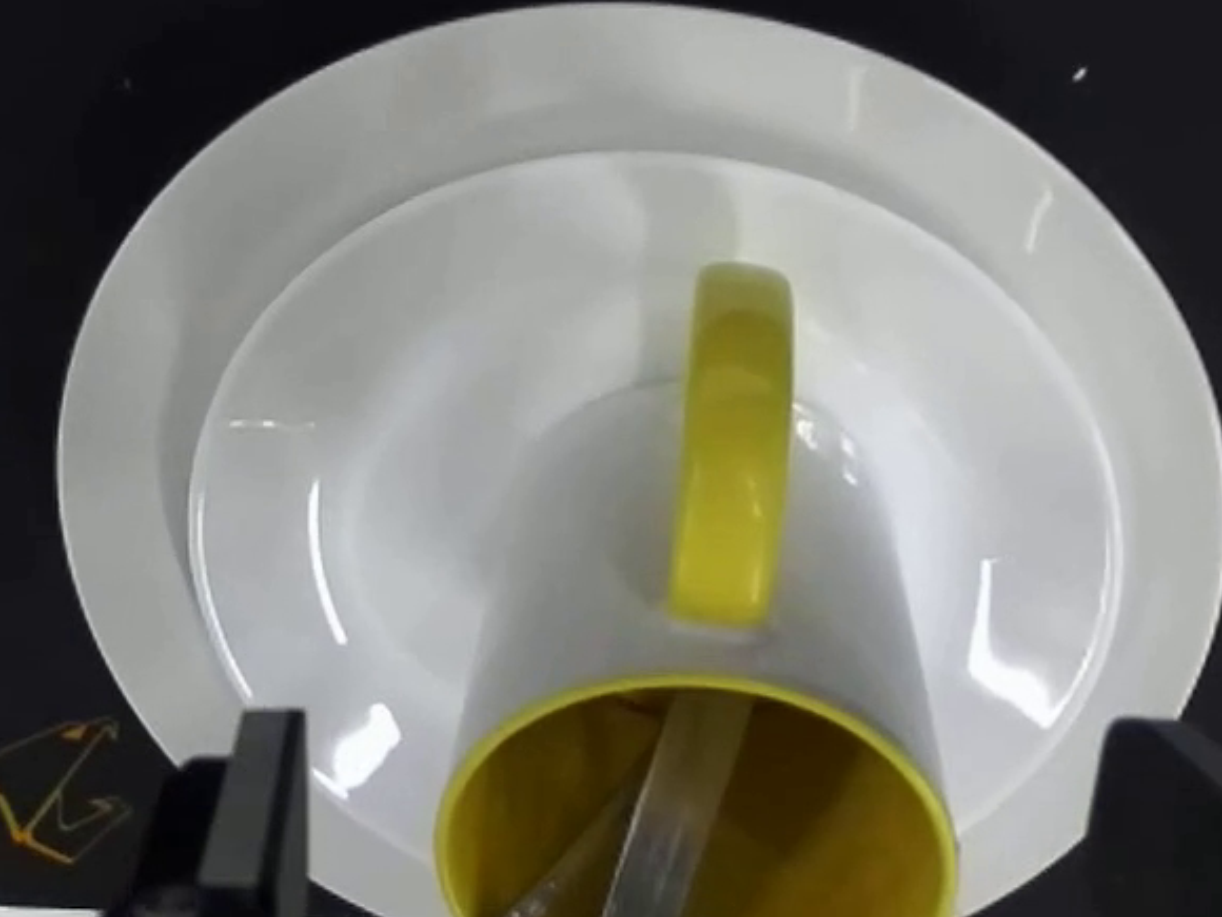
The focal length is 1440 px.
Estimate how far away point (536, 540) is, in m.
0.27
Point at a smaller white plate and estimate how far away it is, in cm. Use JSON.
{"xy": [483, 308], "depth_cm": 28.1}
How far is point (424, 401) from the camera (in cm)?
29.8
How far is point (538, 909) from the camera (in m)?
0.25
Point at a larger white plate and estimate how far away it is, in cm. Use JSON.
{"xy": [540, 83], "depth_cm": 24.9}
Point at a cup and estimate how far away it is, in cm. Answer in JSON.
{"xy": [690, 568], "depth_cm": 20.9}
